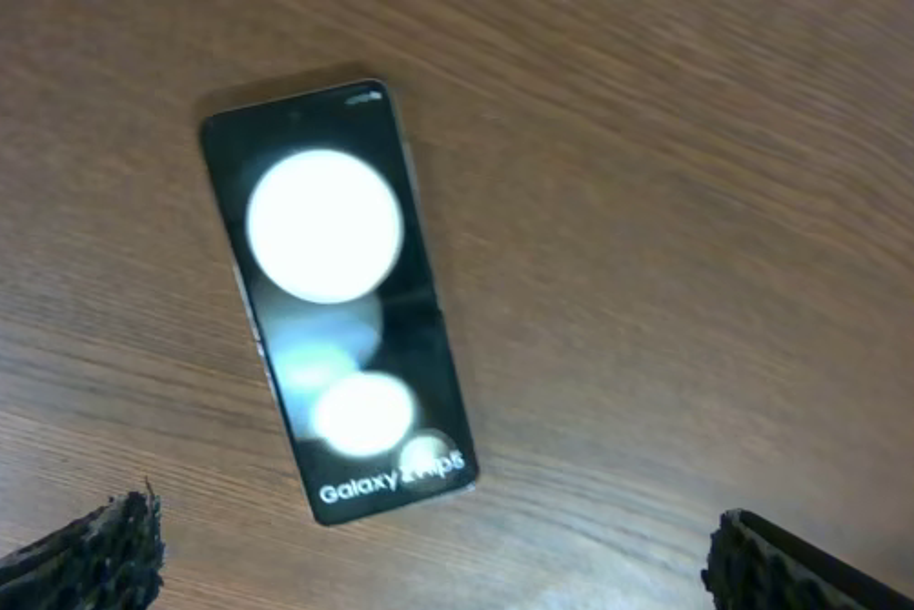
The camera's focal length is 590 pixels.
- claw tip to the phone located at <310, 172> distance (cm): 15.9
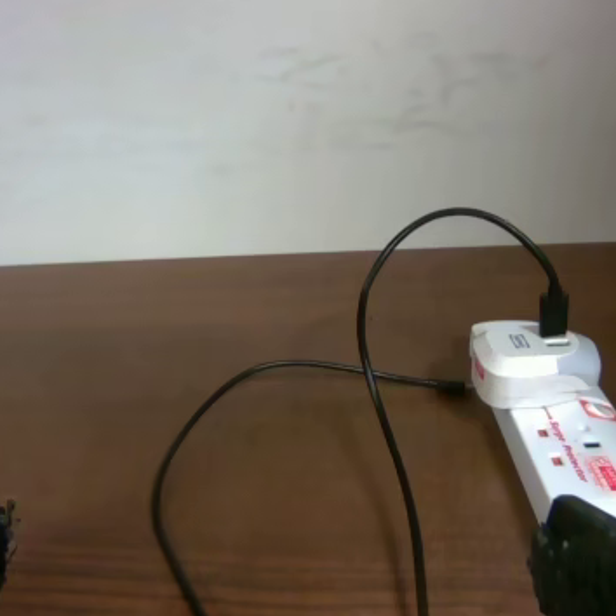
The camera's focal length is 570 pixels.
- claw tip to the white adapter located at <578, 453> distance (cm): 26.6
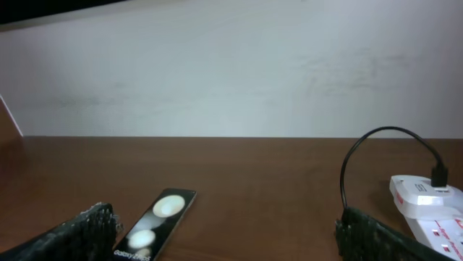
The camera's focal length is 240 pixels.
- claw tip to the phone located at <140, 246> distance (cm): 30.8
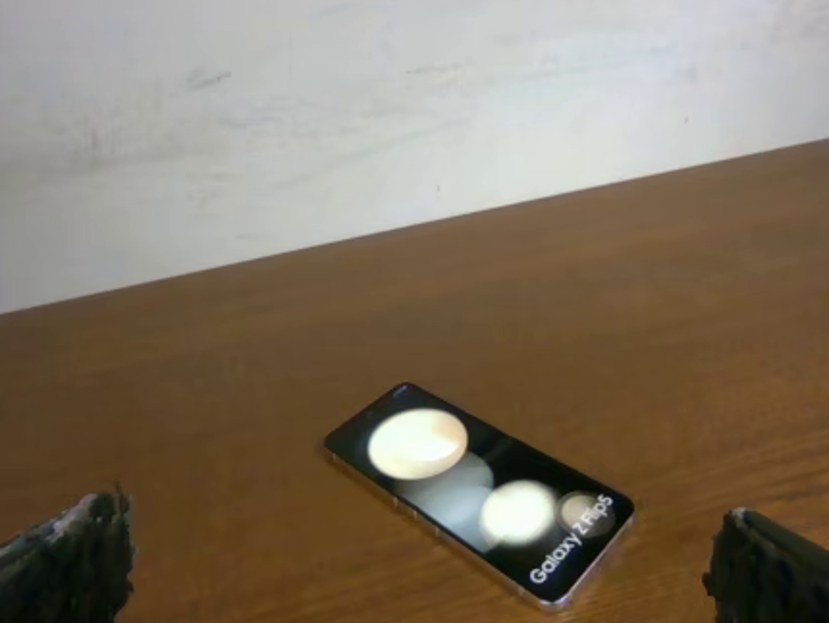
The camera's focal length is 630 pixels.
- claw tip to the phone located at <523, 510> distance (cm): 22.0
